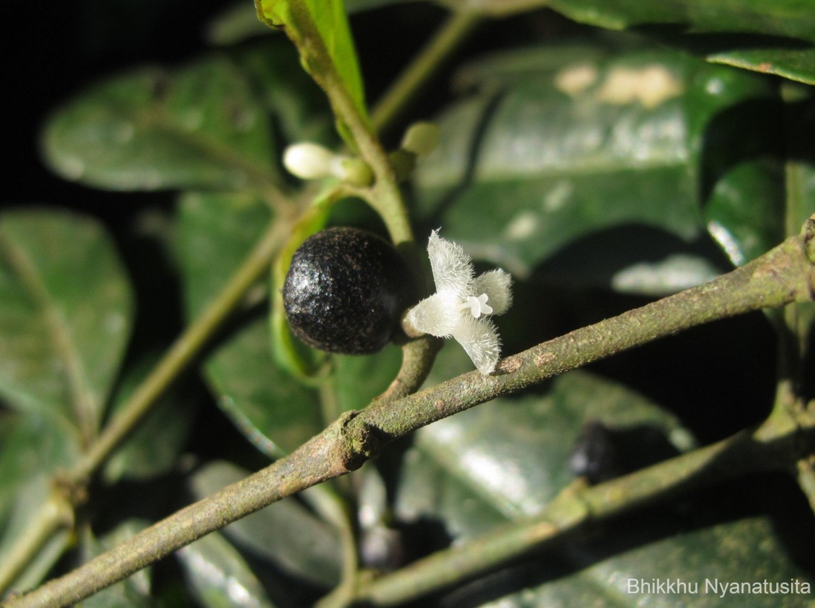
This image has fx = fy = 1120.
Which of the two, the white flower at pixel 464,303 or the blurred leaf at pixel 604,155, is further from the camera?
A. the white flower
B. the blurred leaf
B
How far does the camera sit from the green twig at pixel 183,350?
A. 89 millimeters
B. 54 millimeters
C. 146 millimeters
A
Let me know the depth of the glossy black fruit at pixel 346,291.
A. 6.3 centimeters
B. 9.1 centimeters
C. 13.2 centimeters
A
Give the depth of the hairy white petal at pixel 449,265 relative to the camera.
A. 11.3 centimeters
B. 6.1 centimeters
B
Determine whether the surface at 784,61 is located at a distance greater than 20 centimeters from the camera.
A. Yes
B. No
B
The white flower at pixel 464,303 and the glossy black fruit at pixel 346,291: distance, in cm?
0.7 centimeters
